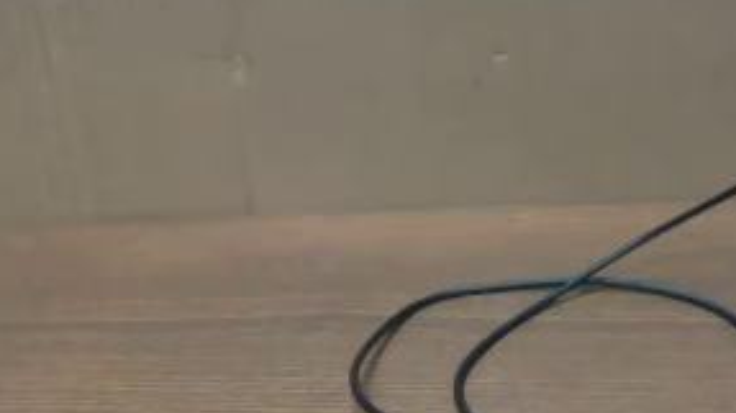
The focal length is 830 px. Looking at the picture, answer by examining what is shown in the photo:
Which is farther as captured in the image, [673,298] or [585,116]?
[585,116]

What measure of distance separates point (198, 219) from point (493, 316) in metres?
0.271

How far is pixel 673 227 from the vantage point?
1.821 ft

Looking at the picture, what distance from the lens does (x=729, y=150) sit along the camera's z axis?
22.82 inches

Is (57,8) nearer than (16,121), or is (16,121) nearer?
(57,8)

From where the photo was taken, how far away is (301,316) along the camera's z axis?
498mm

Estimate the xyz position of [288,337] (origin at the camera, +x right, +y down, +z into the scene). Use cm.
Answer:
(-4.6, 7.6, 47.8)

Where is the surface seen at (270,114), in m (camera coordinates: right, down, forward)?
(-0.072, -0.068, 0.613)

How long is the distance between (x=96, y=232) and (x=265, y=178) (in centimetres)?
14.2

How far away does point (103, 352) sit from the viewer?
0.485 m

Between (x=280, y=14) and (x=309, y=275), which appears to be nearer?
(x=309, y=275)

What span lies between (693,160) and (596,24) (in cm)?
11.9

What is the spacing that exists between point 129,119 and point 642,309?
39.2 cm

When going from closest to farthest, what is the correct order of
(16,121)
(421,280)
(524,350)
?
(524,350), (421,280), (16,121)

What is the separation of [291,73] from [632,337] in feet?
0.980

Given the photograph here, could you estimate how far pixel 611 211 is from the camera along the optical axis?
583mm

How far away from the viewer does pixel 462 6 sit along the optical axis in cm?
56.5

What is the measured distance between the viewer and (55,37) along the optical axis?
0.612 metres

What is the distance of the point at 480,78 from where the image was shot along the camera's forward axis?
1.909 feet

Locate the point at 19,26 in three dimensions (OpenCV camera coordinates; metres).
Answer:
(-0.261, -0.134, 0.613)

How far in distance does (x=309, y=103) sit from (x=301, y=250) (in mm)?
108

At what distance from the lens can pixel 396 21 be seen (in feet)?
1.886

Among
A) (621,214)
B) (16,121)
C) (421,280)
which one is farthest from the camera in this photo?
(16,121)
